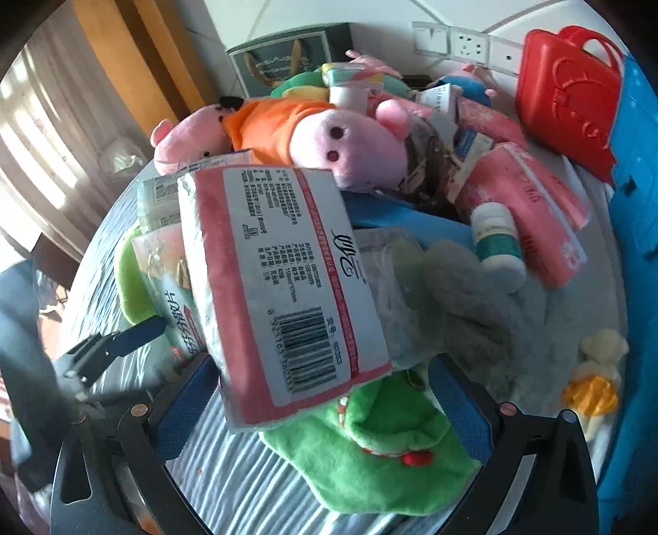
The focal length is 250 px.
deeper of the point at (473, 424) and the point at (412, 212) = point at (412, 212)
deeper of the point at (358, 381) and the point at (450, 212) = point at (450, 212)
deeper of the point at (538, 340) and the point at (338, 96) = point at (338, 96)
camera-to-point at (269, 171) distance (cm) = 10
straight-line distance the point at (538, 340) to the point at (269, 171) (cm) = 17
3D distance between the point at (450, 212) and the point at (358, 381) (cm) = 17
